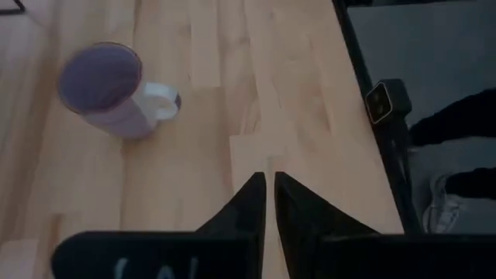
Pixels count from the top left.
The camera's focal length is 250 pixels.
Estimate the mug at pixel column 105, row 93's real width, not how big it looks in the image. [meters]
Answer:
About 0.080 meters, judging by the image.
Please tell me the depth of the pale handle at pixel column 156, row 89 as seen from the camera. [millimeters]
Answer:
About 266 millimeters from the camera.
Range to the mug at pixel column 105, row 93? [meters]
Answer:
That's 0.299 meters.
